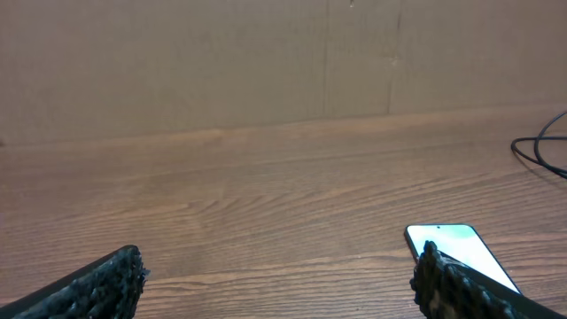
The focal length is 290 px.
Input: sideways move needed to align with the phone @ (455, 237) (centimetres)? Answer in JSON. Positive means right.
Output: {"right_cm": 19}
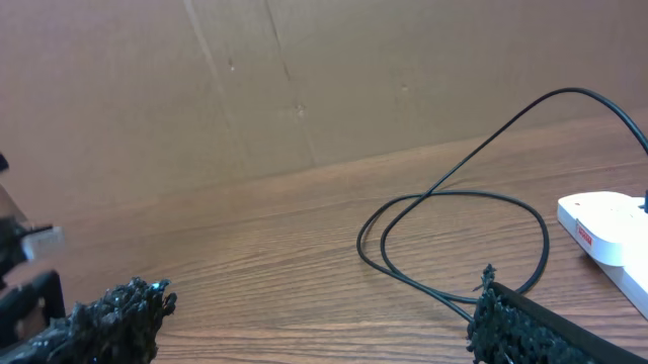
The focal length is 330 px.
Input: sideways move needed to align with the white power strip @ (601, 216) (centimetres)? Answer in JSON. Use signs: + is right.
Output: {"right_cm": 25}
